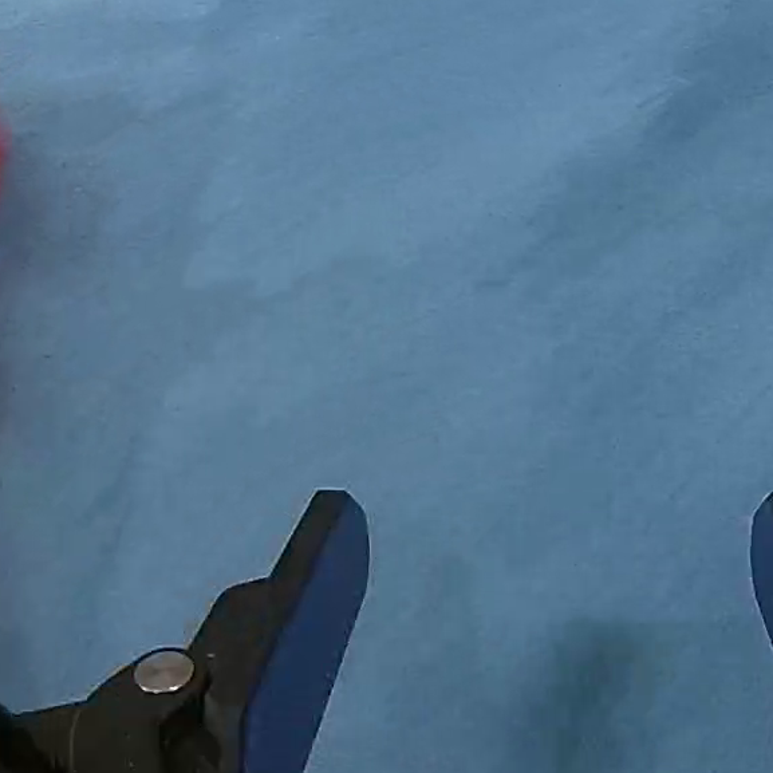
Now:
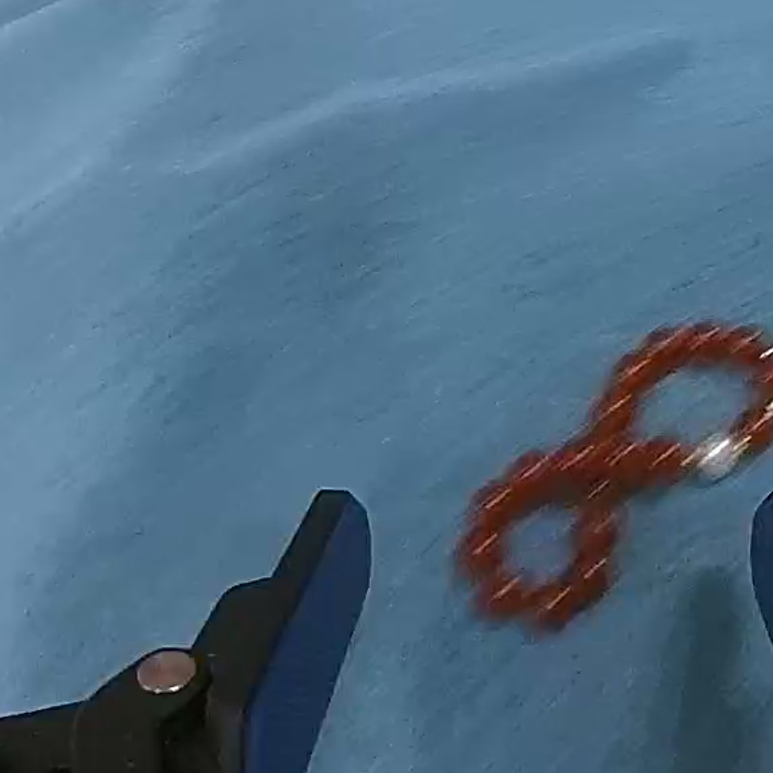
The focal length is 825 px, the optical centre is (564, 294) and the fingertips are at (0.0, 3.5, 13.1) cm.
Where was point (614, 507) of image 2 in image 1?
out of view
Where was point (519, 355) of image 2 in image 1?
out of view
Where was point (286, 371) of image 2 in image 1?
[731, 119]
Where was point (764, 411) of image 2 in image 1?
out of view
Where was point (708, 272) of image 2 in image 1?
out of view
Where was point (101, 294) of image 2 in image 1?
[612, 37]
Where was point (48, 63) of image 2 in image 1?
out of view
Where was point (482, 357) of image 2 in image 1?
out of view
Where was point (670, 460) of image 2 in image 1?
out of view
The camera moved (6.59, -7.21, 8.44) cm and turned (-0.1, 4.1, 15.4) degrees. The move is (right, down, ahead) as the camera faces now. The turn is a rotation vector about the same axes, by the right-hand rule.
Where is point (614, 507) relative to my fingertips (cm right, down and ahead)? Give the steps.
Match in image 1: out of view, so can't triangulate
Estimated depth ≈ 13.6 cm
Right of the camera = (x - centre x) · depth / focal length = (614 - 564) · 13.6 / 825 = 0.8 cm
Down from the camera = (y - centre y) · depth / focal length = (507 - 294) · 13.6 / 825 = 3.5 cm
From the fingertips = (right, down, depth) - fingertips = (0.8, 3.5, 13.6) - (0.0, 3.5, 13.1) = (0.8, 0.0, 0.5) cm
Between the fingers? yes
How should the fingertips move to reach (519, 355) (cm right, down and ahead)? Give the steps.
Match in image 1: out of view, so can't triangulate
Estimated depth ≈ 15.0 cm
Right of the camera = (x - centre x) · depth / focal length = (519 - 564) · 15.0 / 825 = -0.8 cm
Down from the camera = (y - centre y) · depth / focal length = (355 - 294) · 15.0 / 825 = 1.1 cm
From the fingertips = (right, down, depth) - fingertips = (-0.8, 1.1, 15.0) - (0.0, 3.5, 13.1) = (-0.8, -2.4, 1.9) cm
Between the fingers? no
